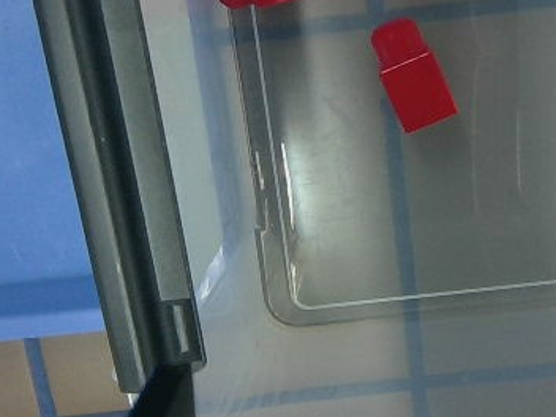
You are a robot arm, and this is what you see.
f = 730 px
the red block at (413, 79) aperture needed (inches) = 1.2
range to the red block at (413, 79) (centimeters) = 38.7
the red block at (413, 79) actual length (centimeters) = 6.0
